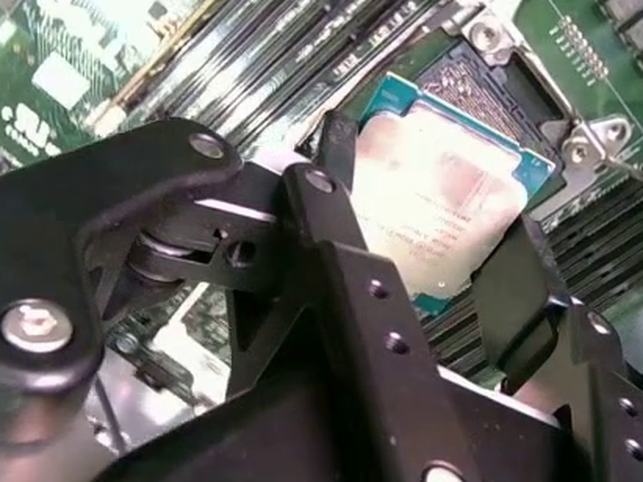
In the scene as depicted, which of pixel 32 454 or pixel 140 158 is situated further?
pixel 140 158

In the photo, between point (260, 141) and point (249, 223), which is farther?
point (260, 141)

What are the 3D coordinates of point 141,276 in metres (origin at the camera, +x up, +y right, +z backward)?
(-0.006, -0.030, -0.107)

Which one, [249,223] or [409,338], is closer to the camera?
[409,338]

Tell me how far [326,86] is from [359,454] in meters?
0.14

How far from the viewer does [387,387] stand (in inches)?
2.85

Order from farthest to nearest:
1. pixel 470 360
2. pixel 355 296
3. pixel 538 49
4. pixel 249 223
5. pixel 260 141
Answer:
pixel 470 360 > pixel 260 141 > pixel 538 49 > pixel 249 223 > pixel 355 296

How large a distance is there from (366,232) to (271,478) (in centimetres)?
9.3

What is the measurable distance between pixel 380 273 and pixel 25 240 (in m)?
0.05

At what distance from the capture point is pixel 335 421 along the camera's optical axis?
75 mm

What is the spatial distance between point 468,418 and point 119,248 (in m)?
0.06

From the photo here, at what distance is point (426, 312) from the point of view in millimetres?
169

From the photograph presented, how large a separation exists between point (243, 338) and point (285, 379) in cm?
3.4

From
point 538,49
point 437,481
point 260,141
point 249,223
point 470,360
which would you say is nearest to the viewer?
point 437,481

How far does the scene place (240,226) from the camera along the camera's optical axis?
0.351 ft

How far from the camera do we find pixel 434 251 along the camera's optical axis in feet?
0.51

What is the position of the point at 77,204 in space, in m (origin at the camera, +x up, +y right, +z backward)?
(0.005, -0.032, -0.084)

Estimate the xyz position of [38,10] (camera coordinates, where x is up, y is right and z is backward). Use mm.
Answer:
(65, -80, -182)

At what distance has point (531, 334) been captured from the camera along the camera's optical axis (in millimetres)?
129

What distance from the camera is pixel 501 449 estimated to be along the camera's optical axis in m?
0.08

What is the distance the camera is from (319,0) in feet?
0.56

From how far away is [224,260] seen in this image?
0.11 metres

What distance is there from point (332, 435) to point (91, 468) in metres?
0.03
